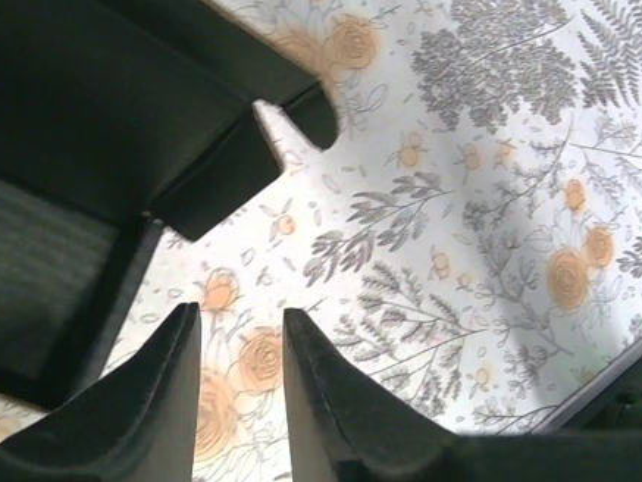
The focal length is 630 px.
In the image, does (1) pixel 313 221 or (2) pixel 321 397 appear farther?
(1) pixel 313 221

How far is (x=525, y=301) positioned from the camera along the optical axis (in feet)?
1.28

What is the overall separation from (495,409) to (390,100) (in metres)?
0.18

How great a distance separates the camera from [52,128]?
20.4cm

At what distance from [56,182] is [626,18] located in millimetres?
433

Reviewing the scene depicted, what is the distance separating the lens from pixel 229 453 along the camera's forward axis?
0.27 m

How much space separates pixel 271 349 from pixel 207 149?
122 mm

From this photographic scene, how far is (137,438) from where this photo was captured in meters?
0.07

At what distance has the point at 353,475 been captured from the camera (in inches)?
2.32

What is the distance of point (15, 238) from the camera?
232 millimetres

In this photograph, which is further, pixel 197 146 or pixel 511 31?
pixel 511 31

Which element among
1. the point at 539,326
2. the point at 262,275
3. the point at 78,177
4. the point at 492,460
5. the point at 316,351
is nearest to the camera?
the point at 492,460

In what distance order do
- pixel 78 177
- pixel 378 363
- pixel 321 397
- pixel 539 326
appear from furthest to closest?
pixel 539 326 → pixel 378 363 → pixel 78 177 → pixel 321 397

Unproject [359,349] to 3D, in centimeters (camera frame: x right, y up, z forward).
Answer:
(1.8, -5.4, 31.9)

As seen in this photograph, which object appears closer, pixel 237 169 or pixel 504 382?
pixel 237 169

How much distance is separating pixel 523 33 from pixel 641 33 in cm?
13.3

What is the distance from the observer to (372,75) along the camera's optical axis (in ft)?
1.13

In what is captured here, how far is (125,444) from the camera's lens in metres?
0.07

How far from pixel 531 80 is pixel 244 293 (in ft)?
0.81

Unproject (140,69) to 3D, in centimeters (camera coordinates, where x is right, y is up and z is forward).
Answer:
(-5.1, 4.8, 17.3)

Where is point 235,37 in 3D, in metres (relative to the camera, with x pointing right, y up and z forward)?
(-0.022, 0.051, 0.158)

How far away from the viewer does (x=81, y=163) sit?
8.62 inches

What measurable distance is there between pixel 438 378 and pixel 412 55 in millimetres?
179
